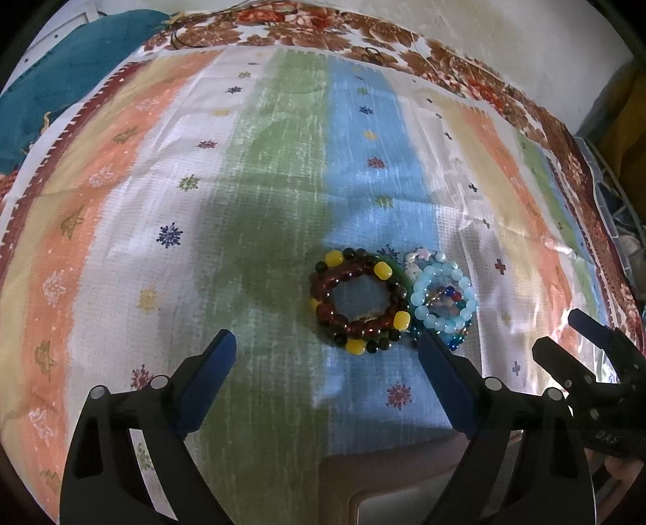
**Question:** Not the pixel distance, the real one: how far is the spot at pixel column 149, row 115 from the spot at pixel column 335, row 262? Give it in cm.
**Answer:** Just about 31.4 cm.

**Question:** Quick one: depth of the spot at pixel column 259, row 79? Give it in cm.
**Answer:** Somewhere near 28.3 cm.

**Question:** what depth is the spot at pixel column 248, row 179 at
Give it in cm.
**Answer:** It's roughly 21.2 cm from the lens.

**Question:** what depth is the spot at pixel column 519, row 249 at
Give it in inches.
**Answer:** It's roughly 10.1 in from the lens.

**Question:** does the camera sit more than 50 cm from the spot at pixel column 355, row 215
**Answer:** Nope.

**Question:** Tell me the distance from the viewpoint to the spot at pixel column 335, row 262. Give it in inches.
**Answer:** Its depth is about 7.4 in.

